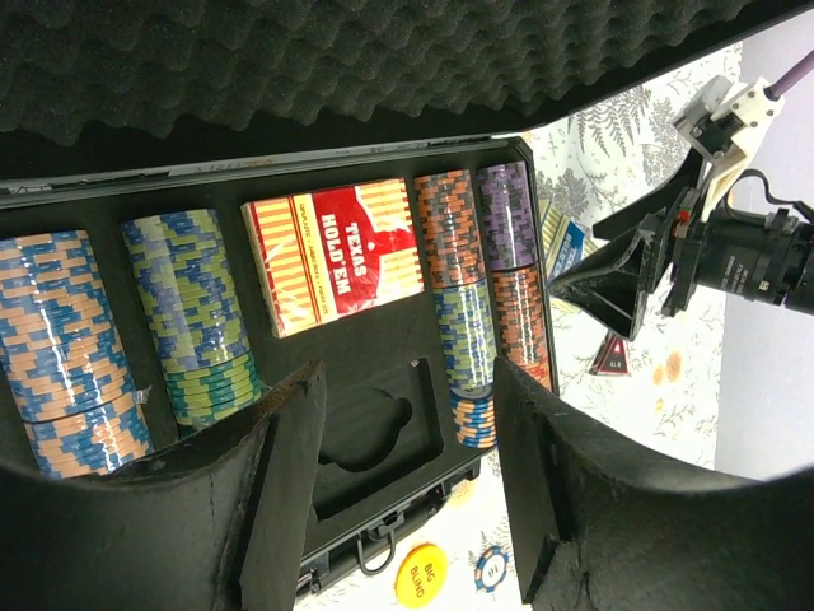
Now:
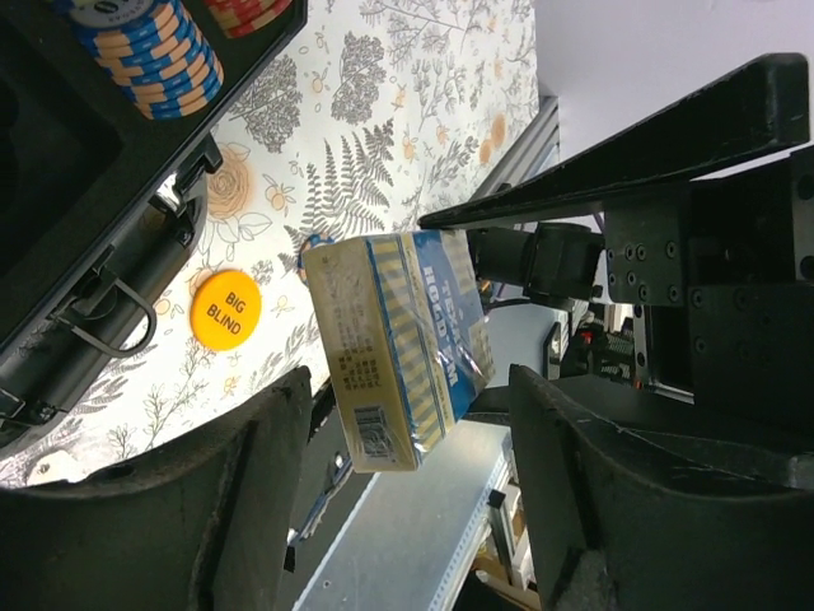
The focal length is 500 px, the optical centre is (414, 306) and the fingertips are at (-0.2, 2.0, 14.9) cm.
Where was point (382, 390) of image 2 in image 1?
out of view
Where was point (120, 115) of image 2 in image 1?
[448, 436]
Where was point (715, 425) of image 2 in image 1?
out of view
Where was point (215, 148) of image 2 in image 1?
[478, 467]
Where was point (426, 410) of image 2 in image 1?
out of view
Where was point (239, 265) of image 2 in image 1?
[442, 546]
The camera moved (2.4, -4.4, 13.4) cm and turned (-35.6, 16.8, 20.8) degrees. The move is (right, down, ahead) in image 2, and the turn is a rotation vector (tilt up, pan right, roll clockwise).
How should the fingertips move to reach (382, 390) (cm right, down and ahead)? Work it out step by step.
Match in image 1: out of view, so can't triangulate
Depth by eye ≈ 13.3 cm
Right of the camera = (x - centre x) * depth / focal length = (382 - 414) * 13.3 / 500 = -0.9 cm
Down from the camera = (y - centre y) * depth / focal length = (390 - 306) * 13.3 / 500 = 2.2 cm
From the fingertips = (right, down, depth) - fingertips = (-0.9, 2.2, 13.3) - (-0.2, 2.0, 14.9) = (-0.7, 0.2, -1.6) cm
Between the fingers? maybe
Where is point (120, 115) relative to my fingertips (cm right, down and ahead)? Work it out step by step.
Match in image 1: (448, 436)
Lens distortion: small
Corrected for the turn = (448, 436) rotated by (35.6, -16.8, -20.8) degrees = (283, 125)
Disparity in x = 283 - 120 = 163 px
Pixels from centre = 283 - 414 = -131 px
Depth = (focal length * move right - pixels from centre * move ahead) / disparity = (500 * 2.4 - (-131) * 13.4) / 163 = (1200 - (-1755.4)) / 163 = 2955.4 / 163 = 18.1 cm
Right of the camera ≈ -10.8 cm
Down from the camera ≈ -7.1 cm
From the fingertips = (right, down, depth) - fingertips = (-10.8, -7.1, 18.1) - (-0.2, 2.0, 14.9) = (-10.6, -9.1, 3.2) cm
Between the fingers? no
